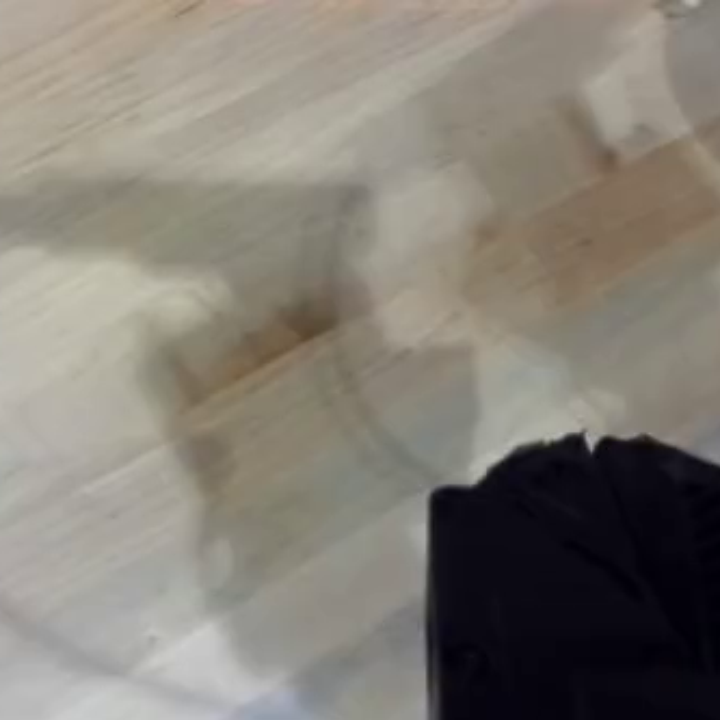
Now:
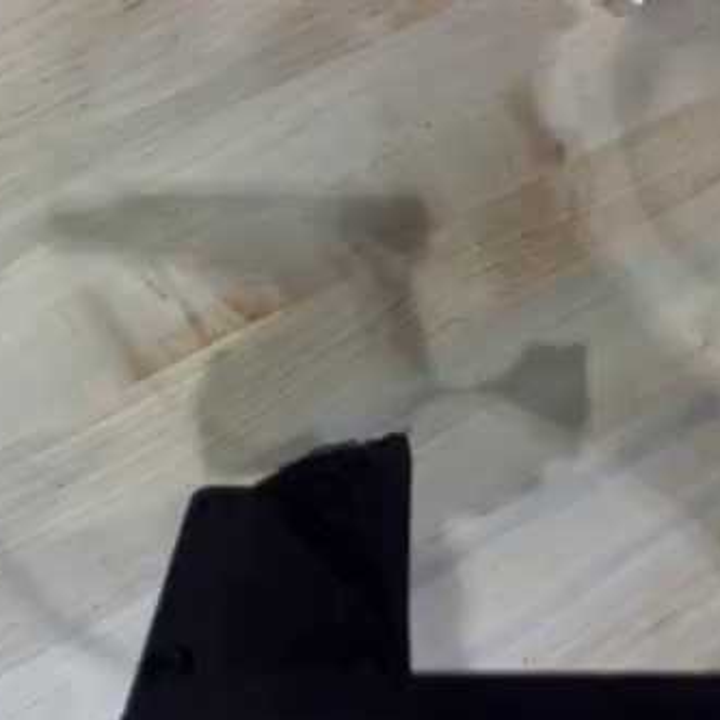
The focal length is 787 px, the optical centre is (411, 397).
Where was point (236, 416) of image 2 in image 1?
[295, 436]
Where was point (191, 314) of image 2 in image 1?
[246, 334]
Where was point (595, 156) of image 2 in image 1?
[646, 162]
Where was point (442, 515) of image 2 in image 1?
hidden
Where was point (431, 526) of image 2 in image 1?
hidden
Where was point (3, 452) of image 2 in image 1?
[55, 484]
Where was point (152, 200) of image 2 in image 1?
[206, 215]
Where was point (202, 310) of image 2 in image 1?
[256, 329]
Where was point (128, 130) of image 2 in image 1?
[180, 143]
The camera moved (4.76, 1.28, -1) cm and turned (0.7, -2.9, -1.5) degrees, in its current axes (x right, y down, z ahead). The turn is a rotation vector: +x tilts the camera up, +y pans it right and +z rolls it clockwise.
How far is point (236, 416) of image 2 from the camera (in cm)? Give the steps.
Same point in image 1: (295, 436)
Lens distortion: small
Corrected for the turn = (295, 436) rotated by (-0.7, 2.9, 1.5) degrees = (334, 443)
Disparity in x = 334 − 236 = 98 px
Pixels from centre = 334 − 411 = -77 px
Depth = (focal length × move right − pixels from centre × move ahead) ÷ disparity = (787 × 4.76 − (-77) × (-1)) ÷ 98 = (3746.12 − 77) ÷ 98 = 3669.12 ÷ 98 = 37.4 cm
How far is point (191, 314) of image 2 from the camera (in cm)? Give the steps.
Same point in image 1: (246, 334)
Lens distortion: small
Corrected for the turn = (246, 334) rotated by (-0.7, 2.9, 1.5) degrees = (289, 340)
Disparity in x = 289 − 191 = 98 px
Pixels from centre = 289 − 411 = -122 px
Depth = (focal length × move right − pixels from centre × move ahead) ÷ disparity = (787 × 4.76 − (-122) × (-1)) ÷ 98 = (3746.12 − 122) ÷ 98 = 3624.12 ÷ 98 = 37.0 cm
